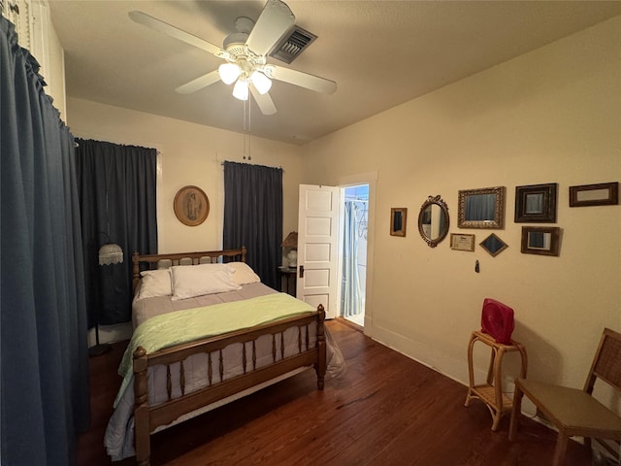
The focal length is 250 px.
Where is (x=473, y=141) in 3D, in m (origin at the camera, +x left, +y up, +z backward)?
(-1.48, 0.83, -2.27)

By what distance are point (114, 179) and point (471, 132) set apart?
3.84 metres

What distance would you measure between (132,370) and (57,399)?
0.41 m

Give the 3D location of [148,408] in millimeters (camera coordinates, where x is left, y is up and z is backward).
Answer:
(953, -1033, -1470)

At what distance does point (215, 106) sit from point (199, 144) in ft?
2.63

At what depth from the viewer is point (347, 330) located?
3473 mm

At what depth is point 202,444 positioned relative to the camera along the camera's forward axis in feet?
5.51

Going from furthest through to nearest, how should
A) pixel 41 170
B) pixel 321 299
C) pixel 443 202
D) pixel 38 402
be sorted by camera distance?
pixel 321 299, pixel 443 202, pixel 41 170, pixel 38 402

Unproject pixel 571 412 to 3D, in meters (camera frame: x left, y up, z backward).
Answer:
(-1.48, -1.01, -1.41)

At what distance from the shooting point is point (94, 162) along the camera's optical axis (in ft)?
9.27

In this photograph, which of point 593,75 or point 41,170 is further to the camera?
point 593,75

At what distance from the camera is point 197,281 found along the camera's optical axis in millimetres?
2791

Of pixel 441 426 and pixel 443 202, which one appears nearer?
pixel 441 426

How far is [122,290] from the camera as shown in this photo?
2.98 meters

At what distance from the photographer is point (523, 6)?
59.5 inches

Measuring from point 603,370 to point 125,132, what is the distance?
479cm

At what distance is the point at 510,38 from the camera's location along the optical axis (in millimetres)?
1778

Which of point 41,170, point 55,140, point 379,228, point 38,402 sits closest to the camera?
point 38,402

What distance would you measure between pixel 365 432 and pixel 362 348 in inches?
48.0

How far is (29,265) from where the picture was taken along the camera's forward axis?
0.86m

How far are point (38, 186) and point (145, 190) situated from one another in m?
2.22

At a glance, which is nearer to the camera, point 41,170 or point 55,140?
point 41,170

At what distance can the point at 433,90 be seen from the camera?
8.29ft
